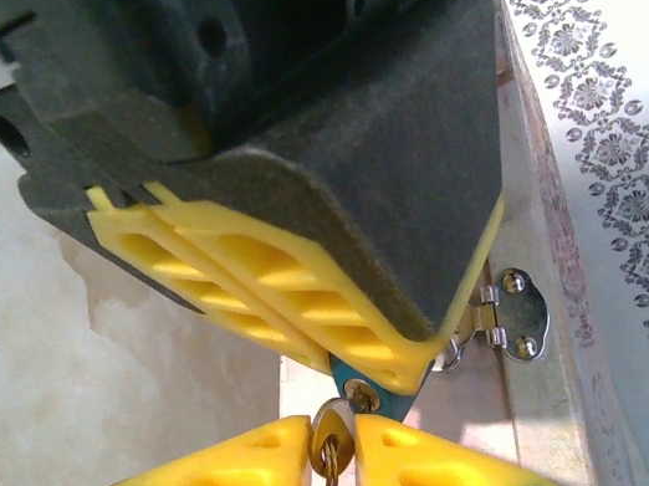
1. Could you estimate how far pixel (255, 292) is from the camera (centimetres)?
7.0 cm
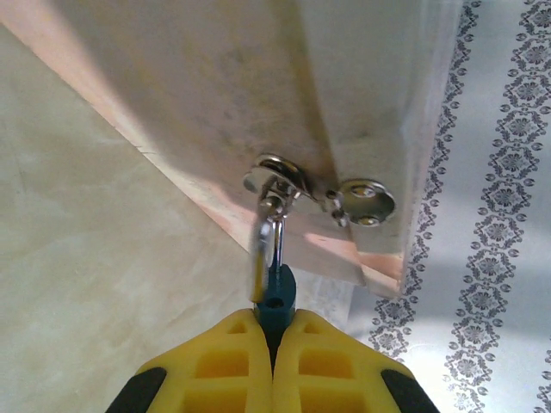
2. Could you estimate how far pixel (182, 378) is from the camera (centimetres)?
6.1 cm
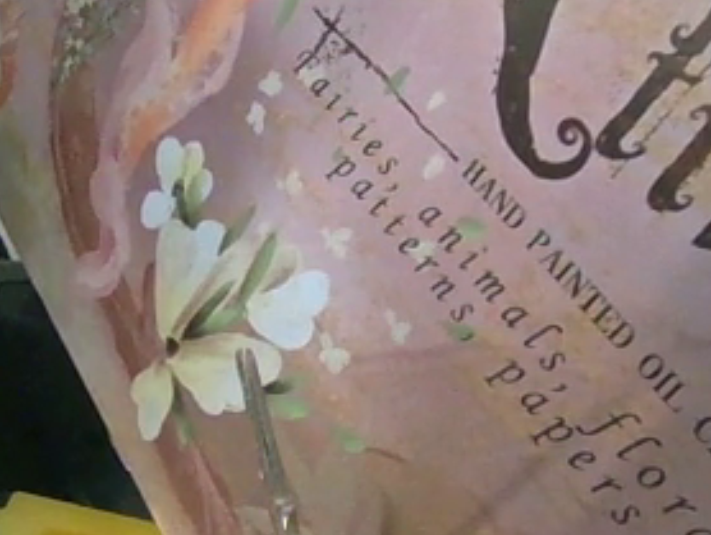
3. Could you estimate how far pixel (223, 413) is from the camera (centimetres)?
11.4 cm
